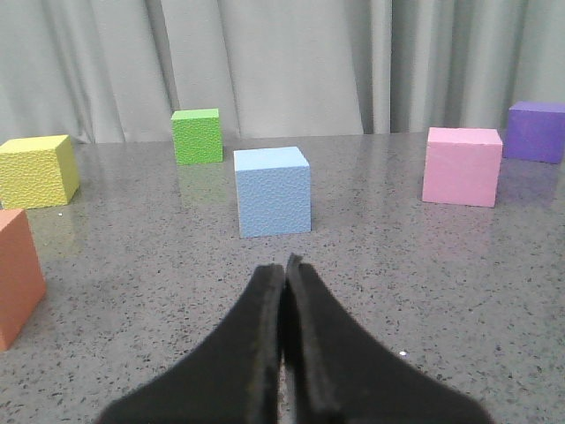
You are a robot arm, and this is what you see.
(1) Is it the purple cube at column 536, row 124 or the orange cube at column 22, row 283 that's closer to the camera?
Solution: The orange cube
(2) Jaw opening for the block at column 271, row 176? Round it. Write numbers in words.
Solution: Two inches
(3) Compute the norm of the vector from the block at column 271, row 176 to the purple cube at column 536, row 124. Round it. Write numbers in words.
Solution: Fourteen inches
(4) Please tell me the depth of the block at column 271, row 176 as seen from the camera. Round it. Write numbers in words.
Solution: Fourteen inches
